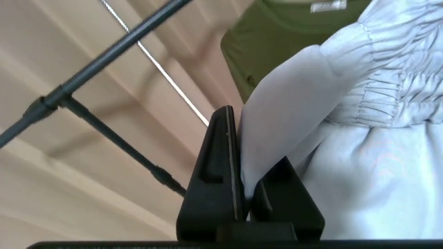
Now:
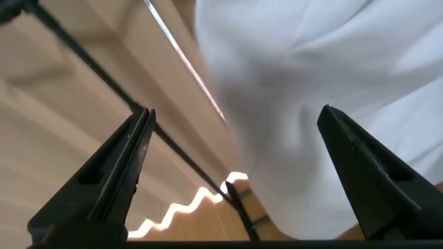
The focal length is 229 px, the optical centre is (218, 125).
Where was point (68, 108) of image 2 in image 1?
[97, 169]
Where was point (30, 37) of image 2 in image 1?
[64, 113]
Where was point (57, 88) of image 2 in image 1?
[87, 153]
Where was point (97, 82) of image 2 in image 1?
hidden
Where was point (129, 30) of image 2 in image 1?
[149, 96]
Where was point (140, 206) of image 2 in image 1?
out of view
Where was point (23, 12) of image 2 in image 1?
[59, 107]
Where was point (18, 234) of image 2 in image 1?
out of view
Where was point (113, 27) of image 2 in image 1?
[133, 94]
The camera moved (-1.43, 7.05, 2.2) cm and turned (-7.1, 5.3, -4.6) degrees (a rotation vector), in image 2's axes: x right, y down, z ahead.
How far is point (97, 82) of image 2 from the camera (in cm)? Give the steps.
In image 1: hidden, so can't triangulate
Depth ≈ 70.0 cm
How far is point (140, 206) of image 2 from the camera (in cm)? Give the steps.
In image 1: out of view, so can't triangulate
Depth ≈ 118.8 cm
